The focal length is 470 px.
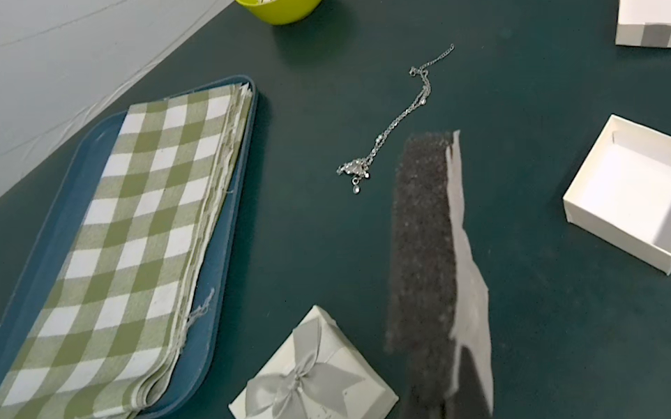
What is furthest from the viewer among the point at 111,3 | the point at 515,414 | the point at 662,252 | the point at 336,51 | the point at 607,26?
the point at 111,3

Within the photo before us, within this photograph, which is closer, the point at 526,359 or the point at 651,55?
the point at 526,359

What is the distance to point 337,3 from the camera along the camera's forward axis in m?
0.547

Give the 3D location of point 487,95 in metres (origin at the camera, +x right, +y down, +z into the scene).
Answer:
(0.133, -0.094, 0.388)

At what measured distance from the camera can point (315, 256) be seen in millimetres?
398

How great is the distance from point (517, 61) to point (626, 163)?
0.139m

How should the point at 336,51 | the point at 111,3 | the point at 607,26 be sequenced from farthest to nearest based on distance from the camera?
the point at 111,3 → the point at 336,51 → the point at 607,26

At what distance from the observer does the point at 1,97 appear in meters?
0.601

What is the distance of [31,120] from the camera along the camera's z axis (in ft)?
2.067

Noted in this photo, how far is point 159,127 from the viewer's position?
0.553 meters

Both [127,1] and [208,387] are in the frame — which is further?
[127,1]

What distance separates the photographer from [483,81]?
39.6cm

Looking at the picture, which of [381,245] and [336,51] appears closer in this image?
[381,245]

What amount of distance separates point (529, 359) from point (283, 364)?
0.153 m

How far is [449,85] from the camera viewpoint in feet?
1.351

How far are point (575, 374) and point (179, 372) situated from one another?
280mm

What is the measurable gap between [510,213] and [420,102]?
0.138m

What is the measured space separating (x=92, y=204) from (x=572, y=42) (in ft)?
1.588

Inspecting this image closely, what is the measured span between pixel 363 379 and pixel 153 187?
0.315 meters

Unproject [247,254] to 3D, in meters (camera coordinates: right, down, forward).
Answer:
(-0.068, 0.031, 0.432)

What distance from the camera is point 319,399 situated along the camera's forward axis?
304 mm

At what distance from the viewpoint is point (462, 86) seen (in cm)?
40.4

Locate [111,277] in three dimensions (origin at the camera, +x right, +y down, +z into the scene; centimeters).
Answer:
(-18.8, 4.9, 48.3)
